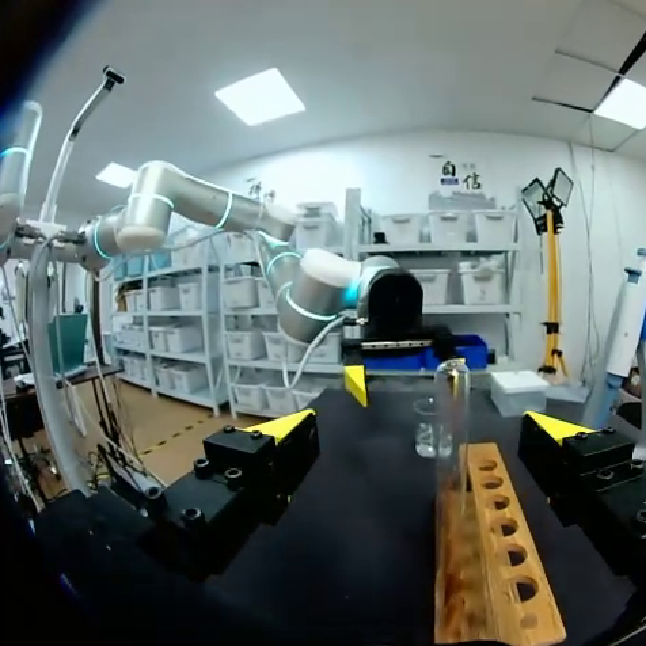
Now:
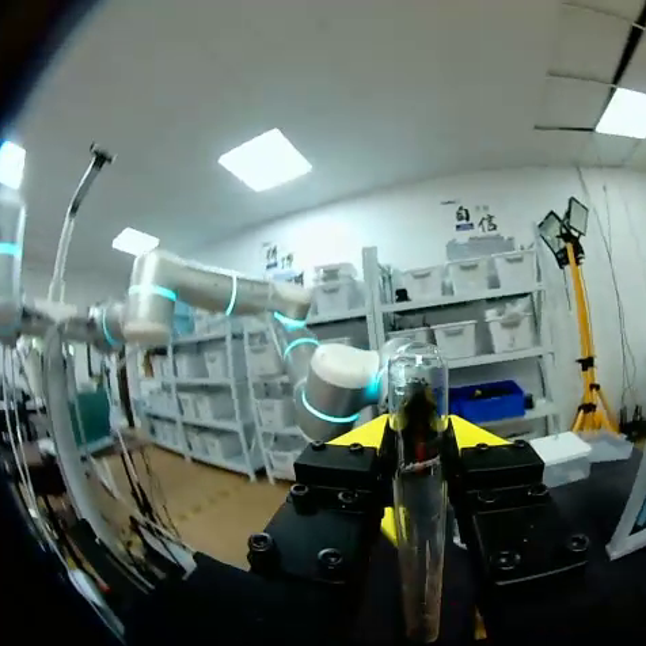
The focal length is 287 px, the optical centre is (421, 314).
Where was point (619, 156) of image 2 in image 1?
[613, 141]
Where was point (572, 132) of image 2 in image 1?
[570, 109]
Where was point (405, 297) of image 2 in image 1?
[382, 240]
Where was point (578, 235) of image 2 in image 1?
[560, 205]
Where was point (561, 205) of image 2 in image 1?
[547, 174]
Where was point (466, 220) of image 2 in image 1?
[451, 175]
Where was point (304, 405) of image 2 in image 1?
[289, 303]
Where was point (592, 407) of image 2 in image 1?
[552, 371]
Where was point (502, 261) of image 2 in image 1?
[482, 217]
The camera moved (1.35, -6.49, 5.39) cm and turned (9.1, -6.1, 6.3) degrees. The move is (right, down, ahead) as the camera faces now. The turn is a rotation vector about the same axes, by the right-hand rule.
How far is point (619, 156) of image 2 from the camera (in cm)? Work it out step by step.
Match in image 1: (613, 141)
Lens distortion: too large to triangulate
Estimated depth ~ 207.4 cm
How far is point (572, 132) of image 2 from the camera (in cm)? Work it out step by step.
Match in image 1: (570, 109)
Lens distortion: too large to triangulate
Estimated depth ~ 183.4 cm
